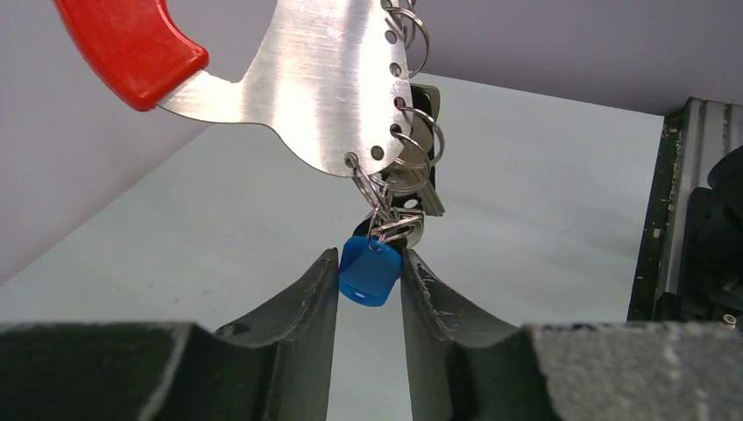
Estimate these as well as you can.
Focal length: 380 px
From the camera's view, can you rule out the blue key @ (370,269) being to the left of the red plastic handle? yes
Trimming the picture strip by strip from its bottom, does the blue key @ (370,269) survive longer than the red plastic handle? no
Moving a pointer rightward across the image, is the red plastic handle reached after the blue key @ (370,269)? no
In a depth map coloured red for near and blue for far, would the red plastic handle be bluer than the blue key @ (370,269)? no
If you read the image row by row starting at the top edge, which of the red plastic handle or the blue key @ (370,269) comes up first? the red plastic handle
